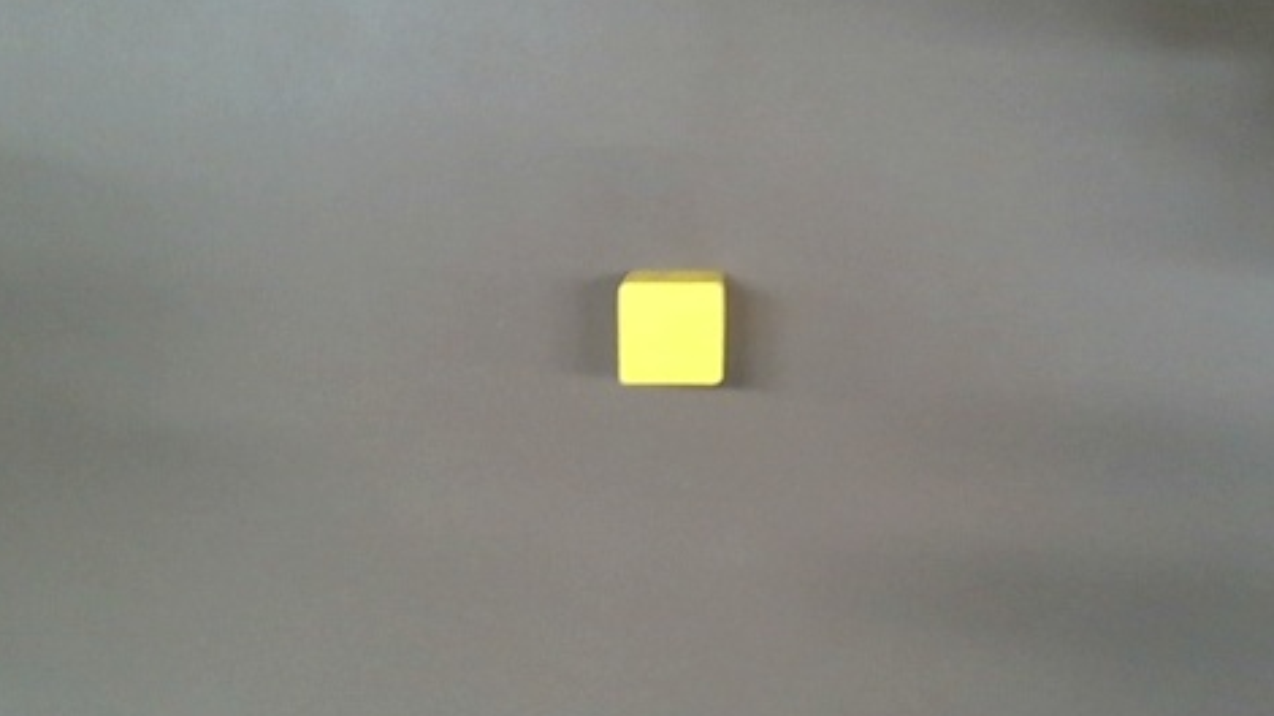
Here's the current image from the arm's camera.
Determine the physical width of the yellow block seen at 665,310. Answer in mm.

50

